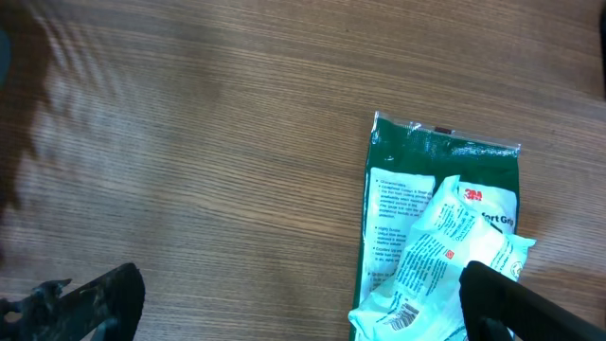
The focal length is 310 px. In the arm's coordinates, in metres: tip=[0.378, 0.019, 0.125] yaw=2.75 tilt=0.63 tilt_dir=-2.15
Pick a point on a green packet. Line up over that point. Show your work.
Green packet: at (421, 152)
Going straight down, the gripper lands at: (278, 246)
Offset right in the picture ≈ 0.114 m
Offset up in the picture ≈ 0.074 m
Picture right, in the arm's axes = (cos(yaw), sin(yaw)) = (cos(2.75), sin(2.75)) = (-0.924, 0.382)
Picture up, in the arm's axes = (-sin(yaw), cos(yaw)) = (-0.382, -0.924)
Move = offset right × picture right + offset up × picture up = 0.114 × (-0.924, 0.382) + 0.074 × (-0.382, -0.924) = (-0.134, -0.025) m
New position = tip + move = (0.378, 0.019) + (-0.134, -0.025) = (0.244, -0.006) m
Length of the move = √((-0.134)² + (-0.025)²) = 0.136 m
Lined up before the move (within 0.02 m)? 0.136 ≥ 0.02, so no
